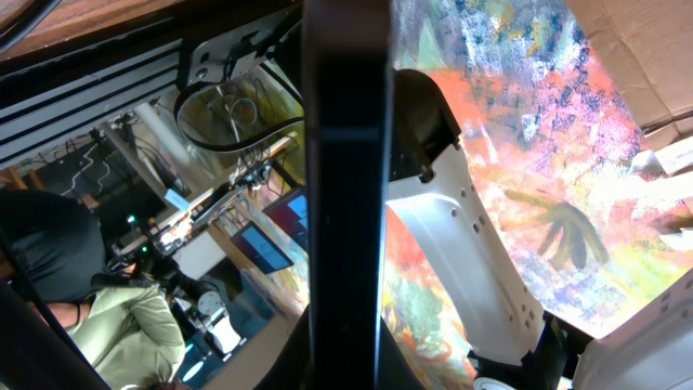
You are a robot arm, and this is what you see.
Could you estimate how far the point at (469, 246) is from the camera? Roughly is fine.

28 cm

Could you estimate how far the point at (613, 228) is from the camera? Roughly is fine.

82 cm

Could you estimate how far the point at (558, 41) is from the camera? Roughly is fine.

67 cm

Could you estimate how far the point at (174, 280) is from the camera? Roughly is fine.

106 cm

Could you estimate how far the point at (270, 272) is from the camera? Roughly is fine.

255 cm

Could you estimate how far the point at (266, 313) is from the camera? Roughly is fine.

404 cm

